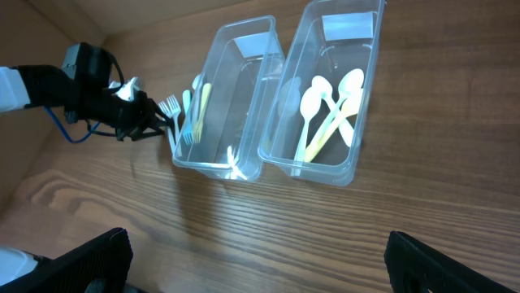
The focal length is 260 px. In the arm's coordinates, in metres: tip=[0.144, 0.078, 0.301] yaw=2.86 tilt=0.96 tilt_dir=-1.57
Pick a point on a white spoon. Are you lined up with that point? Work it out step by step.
White spoon: pixel (320, 82)
Where the gripper would land if lowered vertically: (344, 272)
Gap right in the image ≈ 0.002 m
Gap up in the image ≈ 0.318 m
Image right, in the arm's axes = (cos(yaw), sin(yaw)) = (cos(2.86), sin(2.86)) = (-0.961, 0.278)
Image up, in the arm's axes = (-sin(yaw), cos(yaw)) = (-0.278, -0.961)
Move = gap right × image right + gap up × image up = 0.002 × (-0.961, 0.278) + 0.318 × (-0.278, -0.961) = (-0.090, -0.305) m
Target = tip + move = (0.144, 0.078) + (-0.090, -0.305) = (0.054, -0.227) m
Length of the move = √((-0.090)² + (-0.305)²) = 0.318 m
Lined up (within 0.02 m)? 0.318 ≥ 0.02, so no
